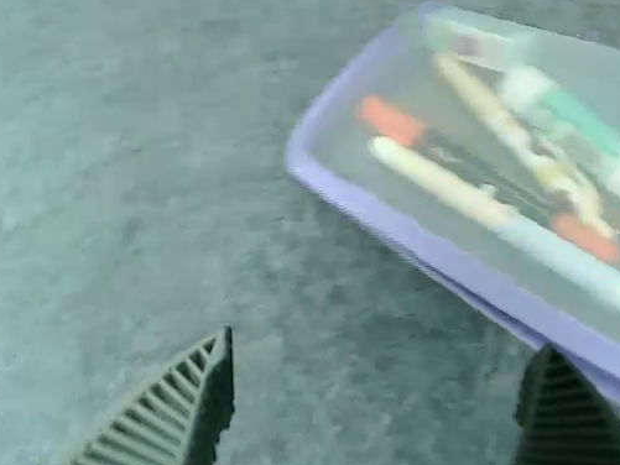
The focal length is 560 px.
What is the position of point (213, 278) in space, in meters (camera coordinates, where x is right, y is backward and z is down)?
(-0.047, -0.271, 0.023)

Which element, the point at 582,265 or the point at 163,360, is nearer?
the point at 582,265

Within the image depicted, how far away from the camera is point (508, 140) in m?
0.25

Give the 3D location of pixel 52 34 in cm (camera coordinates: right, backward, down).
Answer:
(-14.6, -31.5, -11.2)

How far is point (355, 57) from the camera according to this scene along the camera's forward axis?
309 millimetres

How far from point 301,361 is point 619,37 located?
0.25m

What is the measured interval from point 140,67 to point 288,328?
0.547 feet

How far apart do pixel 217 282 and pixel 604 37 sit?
25.0 centimetres

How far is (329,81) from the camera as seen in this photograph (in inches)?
12.16

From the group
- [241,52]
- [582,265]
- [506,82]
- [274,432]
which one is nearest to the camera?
[582,265]

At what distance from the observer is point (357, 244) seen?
278 millimetres

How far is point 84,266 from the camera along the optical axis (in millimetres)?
271

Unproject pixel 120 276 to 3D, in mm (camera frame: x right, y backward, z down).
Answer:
(-93, -270, 22)

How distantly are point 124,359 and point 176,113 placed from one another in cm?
13.2

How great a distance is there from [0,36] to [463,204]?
0.27 metres

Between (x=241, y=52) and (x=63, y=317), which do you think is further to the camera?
(x=241, y=52)

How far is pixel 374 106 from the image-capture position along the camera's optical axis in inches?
11.27

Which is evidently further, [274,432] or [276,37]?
[276,37]

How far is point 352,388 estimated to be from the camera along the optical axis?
255 millimetres

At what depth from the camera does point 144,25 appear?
0.32 metres

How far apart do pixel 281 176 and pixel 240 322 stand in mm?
78

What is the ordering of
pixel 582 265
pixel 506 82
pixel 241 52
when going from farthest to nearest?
pixel 241 52 → pixel 506 82 → pixel 582 265

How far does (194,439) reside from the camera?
0.09 metres
